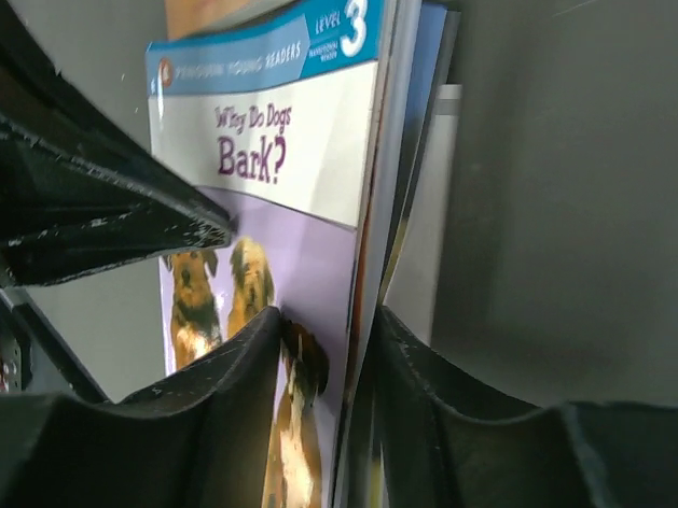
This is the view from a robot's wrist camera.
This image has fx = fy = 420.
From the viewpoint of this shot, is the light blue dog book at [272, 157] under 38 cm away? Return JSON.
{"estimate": true}
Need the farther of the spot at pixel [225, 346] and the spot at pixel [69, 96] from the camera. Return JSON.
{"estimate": "spot at pixel [69, 96]"}
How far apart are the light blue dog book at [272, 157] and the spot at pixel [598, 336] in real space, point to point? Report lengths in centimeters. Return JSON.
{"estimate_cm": 12.1}
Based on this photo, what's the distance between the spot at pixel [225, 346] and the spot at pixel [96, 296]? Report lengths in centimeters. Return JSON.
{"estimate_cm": 24.2}
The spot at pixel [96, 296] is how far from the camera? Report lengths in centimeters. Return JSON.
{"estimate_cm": 29.7}
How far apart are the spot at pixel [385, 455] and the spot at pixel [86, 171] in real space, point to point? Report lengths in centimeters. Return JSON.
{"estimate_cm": 12.5}
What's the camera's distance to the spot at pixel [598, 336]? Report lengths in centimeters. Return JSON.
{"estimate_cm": 11.0}
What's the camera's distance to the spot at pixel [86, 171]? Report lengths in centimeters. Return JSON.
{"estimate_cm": 13.5}
